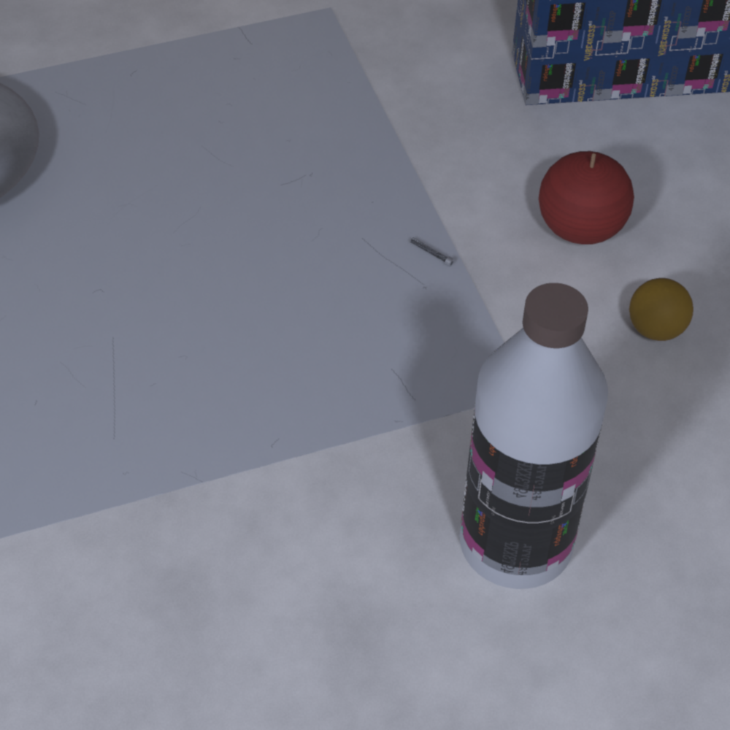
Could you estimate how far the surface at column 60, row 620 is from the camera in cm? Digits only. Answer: 86.4
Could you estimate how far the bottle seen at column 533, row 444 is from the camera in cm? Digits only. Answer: 77.1
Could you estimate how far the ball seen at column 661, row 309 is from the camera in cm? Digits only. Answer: 96.5
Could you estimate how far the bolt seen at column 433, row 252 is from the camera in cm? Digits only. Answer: 103.2
